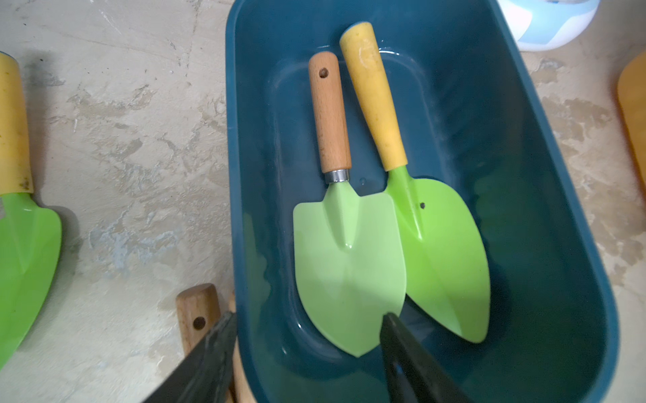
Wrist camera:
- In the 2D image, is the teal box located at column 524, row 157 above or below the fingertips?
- above
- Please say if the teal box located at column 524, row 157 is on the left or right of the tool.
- right
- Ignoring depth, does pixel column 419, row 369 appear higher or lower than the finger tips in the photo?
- lower
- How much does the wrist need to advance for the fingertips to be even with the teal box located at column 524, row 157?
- 2.3 in
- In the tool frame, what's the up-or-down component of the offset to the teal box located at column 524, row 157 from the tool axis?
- up by 1.9 in
